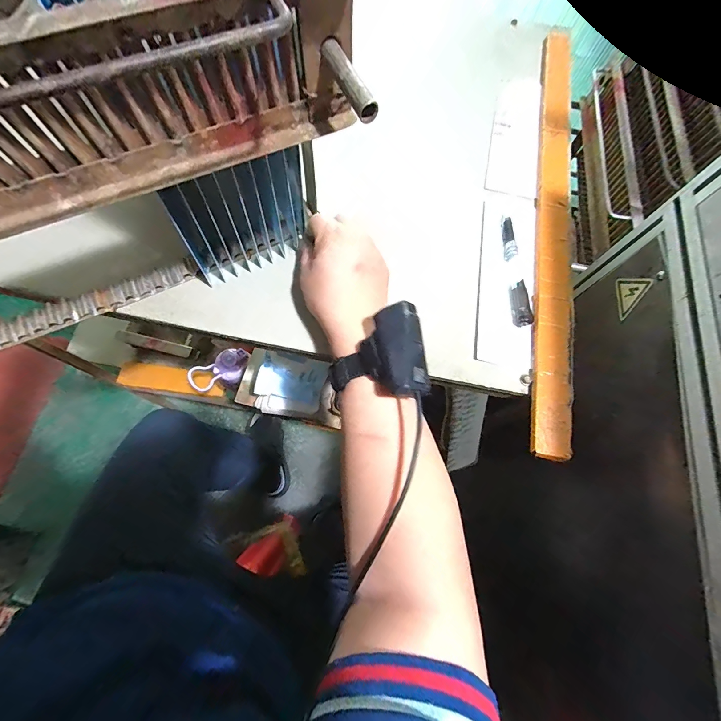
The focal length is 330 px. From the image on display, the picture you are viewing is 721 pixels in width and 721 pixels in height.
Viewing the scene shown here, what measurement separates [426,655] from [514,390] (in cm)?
22.7

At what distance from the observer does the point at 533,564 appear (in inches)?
19.75

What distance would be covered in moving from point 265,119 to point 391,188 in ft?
0.657

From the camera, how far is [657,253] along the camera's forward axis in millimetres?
322

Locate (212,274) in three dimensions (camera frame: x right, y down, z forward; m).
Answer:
(-0.161, -0.093, 0.359)

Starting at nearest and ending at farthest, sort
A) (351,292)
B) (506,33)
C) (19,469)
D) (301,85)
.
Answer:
(301,85) → (351,292) → (506,33) → (19,469)

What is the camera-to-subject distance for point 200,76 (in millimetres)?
189

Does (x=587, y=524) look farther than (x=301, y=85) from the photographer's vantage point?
Yes

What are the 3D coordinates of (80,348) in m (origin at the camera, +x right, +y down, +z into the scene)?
(-0.707, -0.030, 0.835)

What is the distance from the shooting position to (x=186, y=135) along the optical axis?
21.3cm

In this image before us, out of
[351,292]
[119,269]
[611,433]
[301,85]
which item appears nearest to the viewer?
[301,85]

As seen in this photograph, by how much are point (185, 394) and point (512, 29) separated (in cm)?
94.6

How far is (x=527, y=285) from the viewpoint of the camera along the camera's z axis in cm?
36.2

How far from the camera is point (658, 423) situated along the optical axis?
1.005 ft

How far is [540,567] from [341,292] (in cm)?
50.1

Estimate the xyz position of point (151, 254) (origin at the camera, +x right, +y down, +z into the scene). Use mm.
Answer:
(-238, -121, 376)

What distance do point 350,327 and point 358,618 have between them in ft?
0.693

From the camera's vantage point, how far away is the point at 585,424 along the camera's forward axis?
1.171ft

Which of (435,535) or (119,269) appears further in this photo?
(119,269)

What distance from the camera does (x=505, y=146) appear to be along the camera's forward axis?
0.433 meters

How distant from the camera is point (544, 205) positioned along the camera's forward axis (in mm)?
395

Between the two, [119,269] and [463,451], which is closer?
[119,269]

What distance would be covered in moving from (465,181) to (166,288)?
0.374m
